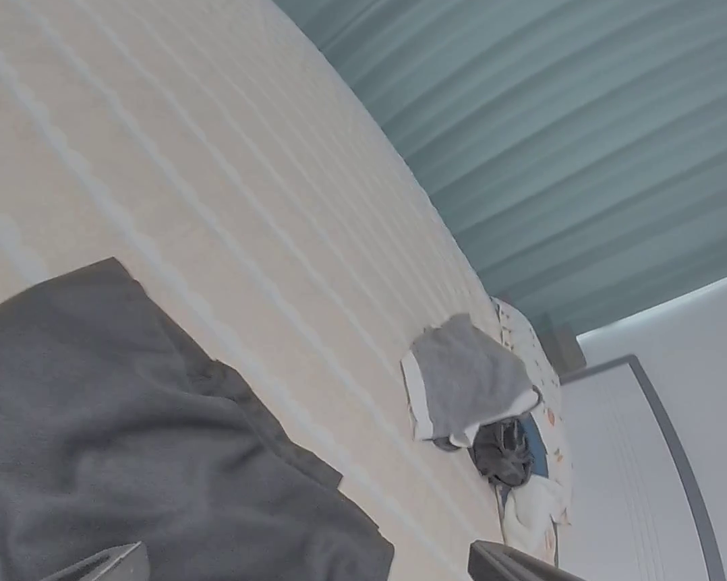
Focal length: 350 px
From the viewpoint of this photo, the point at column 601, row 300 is 60.9 inches away.
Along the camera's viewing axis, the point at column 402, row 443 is 14.6 inches out.
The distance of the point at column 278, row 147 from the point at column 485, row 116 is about 48.4 inches.
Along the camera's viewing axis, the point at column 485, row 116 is 55.1 inches out.
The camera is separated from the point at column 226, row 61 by 19.2 inches.
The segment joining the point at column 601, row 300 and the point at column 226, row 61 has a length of 68.2 inches.
